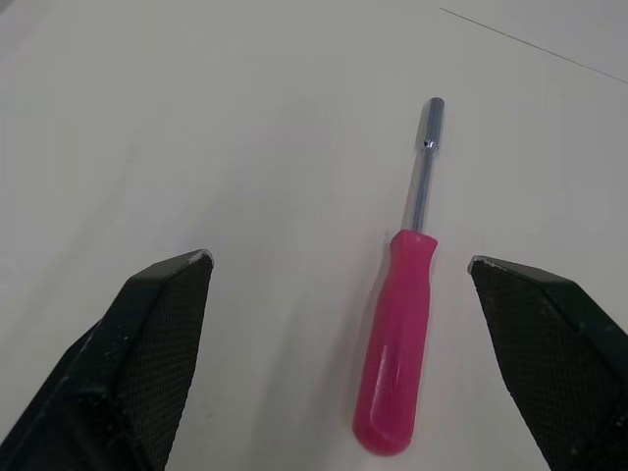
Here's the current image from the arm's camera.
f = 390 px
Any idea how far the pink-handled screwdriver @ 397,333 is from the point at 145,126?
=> Approximately 14.3 centimeters.
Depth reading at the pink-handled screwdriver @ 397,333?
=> Approximately 14.3 centimeters.
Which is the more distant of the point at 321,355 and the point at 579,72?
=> The point at 579,72.
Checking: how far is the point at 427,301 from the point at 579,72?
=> Approximately 20.4 centimeters.
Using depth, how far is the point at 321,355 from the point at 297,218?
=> Approximately 6.0 centimeters.
